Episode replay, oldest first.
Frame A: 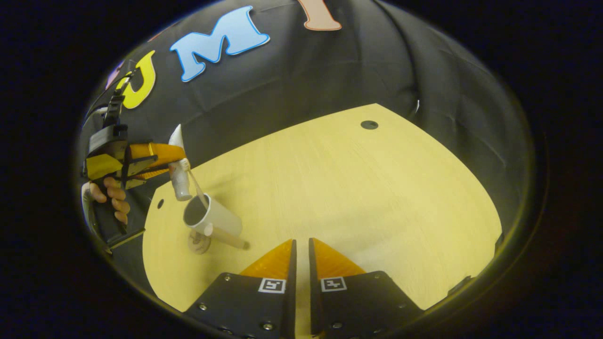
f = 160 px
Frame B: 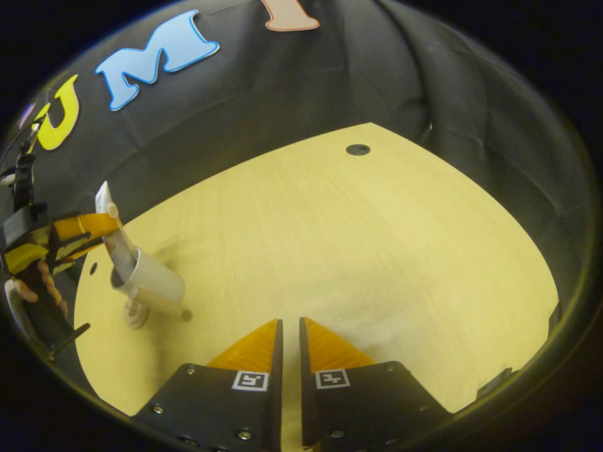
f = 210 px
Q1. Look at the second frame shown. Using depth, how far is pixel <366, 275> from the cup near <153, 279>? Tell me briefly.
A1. Around 27.7 cm, point to point.

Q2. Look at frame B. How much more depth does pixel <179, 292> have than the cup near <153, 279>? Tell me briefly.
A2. Roughly 4.2 cm farther from the camera.

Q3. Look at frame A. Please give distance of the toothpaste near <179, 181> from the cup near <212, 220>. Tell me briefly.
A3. Approximately 9.3 cm.

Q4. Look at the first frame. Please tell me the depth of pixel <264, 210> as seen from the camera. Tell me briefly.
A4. Somewhere near 30.2 cm.

